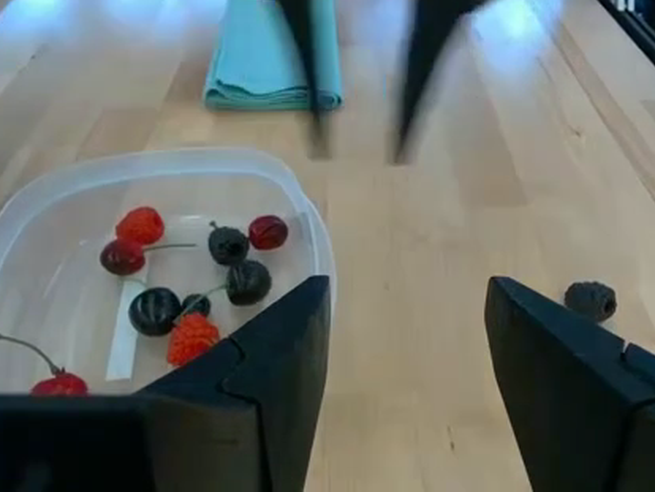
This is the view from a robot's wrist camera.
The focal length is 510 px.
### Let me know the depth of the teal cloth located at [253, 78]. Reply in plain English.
It's roughly 43.0cm from the lens.

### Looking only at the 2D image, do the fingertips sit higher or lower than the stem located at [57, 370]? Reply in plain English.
The fingertips are higher in the 2D image.

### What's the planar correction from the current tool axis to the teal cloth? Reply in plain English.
10.2cm to the left and 1.5cm up to line up with the teal cloth.

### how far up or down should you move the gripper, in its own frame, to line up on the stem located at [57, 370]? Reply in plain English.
Move 10.2cm down.

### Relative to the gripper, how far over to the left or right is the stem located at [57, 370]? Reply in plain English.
My estimate is 16.0cm to the left.

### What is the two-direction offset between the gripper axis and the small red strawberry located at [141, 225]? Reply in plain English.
The sideways and vertical offset from the gripper's axis to the small red strawberry located at [141, 225] is 14.2cm to the left and 5.5cm down.

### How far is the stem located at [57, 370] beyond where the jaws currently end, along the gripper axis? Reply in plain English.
Approx. 11.1cm.

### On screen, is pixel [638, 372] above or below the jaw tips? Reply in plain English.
In the image, pixel [638, 372] is below the jaw tips.

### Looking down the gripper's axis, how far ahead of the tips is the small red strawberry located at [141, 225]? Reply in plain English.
18.7cm in the pointing direction.

